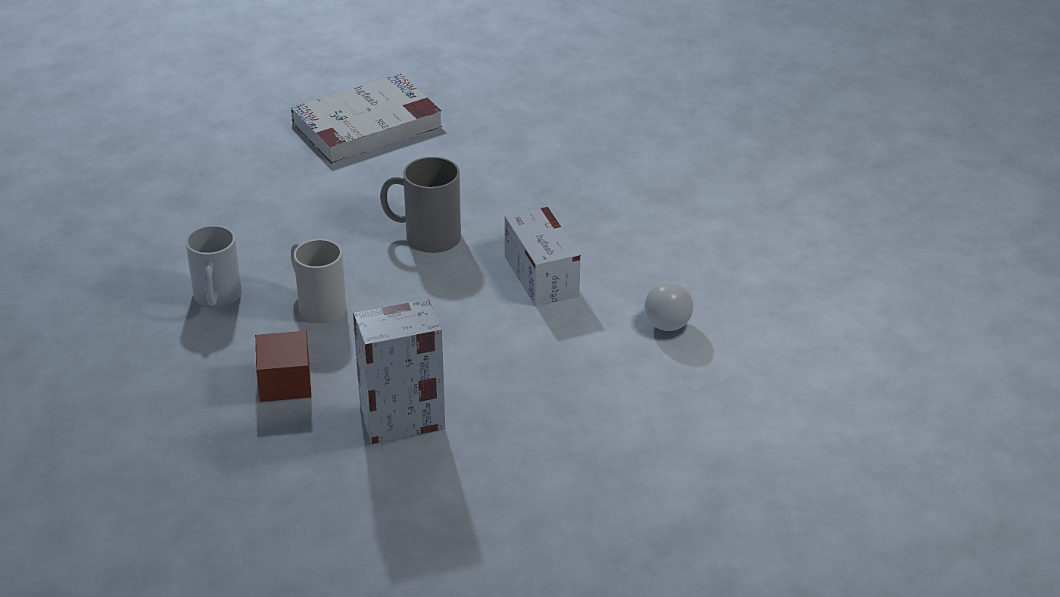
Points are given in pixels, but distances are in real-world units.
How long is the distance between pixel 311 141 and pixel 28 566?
36.83 inches

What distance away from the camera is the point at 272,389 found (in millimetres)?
2228

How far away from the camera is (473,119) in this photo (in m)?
2.78

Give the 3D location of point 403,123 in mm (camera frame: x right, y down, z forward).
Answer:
(-199, -275, 2712)

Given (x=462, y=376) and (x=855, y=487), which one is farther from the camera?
(x=462, y=376)

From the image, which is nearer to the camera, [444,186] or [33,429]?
[33,429]

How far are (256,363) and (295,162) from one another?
547 mm

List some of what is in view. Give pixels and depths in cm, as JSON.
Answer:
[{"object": "box", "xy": [542, 256], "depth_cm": 236.8}, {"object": "ball", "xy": [668, 306], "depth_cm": 231.3}]

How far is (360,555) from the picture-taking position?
2027 millimetres

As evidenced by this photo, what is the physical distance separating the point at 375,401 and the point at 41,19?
4.175ft

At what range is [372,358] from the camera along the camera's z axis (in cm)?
209.3

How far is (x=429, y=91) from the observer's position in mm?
2845

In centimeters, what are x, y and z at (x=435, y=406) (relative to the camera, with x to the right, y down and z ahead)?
(-11.8, 13.5, 217.1)

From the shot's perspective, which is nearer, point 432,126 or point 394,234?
point 394,234

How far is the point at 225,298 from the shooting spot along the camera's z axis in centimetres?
238.8

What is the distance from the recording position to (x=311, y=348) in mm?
2324

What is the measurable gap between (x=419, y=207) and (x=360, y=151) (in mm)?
288

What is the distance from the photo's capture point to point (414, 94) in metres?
2.78
